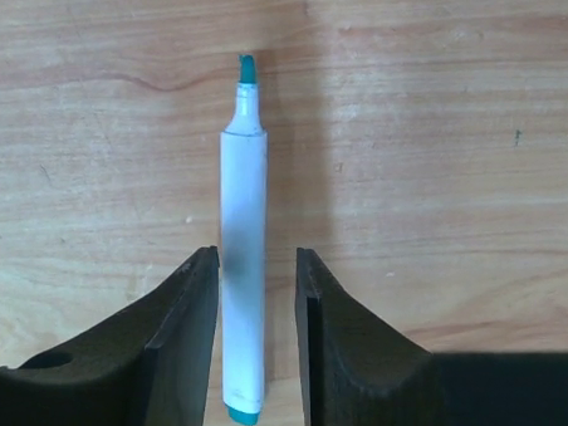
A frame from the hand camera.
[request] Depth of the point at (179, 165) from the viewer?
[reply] 0.152 m
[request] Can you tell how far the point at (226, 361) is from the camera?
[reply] 0.163 m
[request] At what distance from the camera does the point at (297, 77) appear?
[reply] 0.145 m
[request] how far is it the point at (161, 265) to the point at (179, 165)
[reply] 0.032 m
